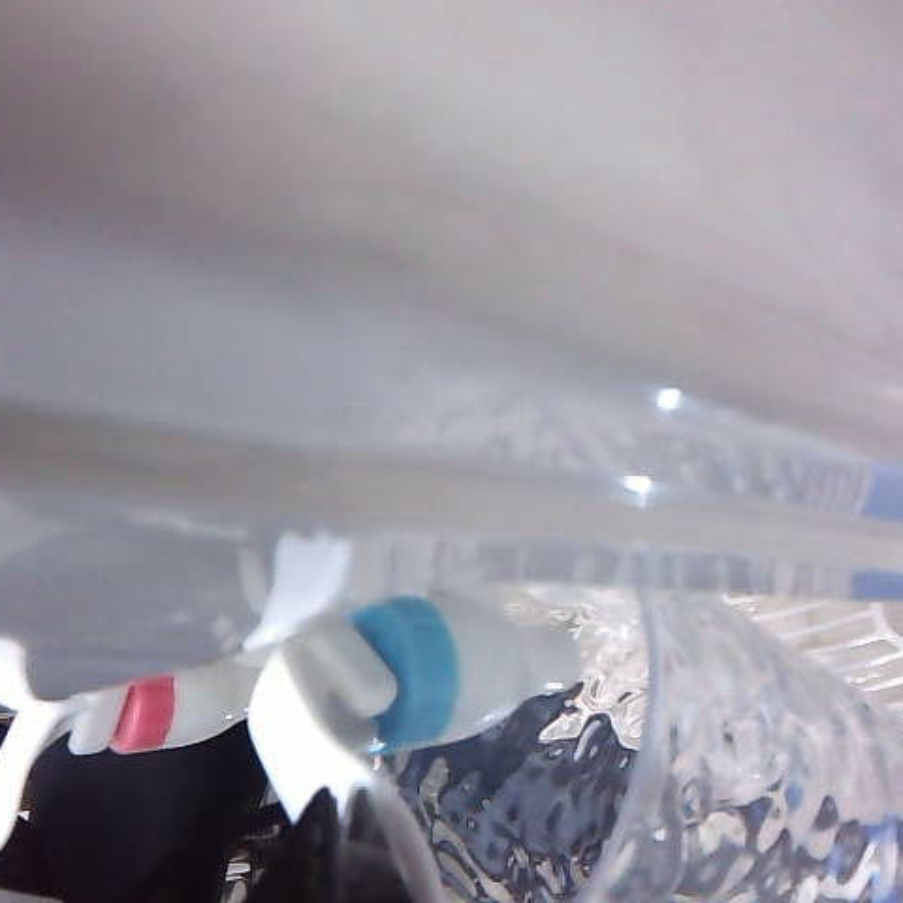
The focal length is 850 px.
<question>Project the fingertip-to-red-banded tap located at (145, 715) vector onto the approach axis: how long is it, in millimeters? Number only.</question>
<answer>76</answer>
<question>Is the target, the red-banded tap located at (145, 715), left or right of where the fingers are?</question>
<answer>left</answer>
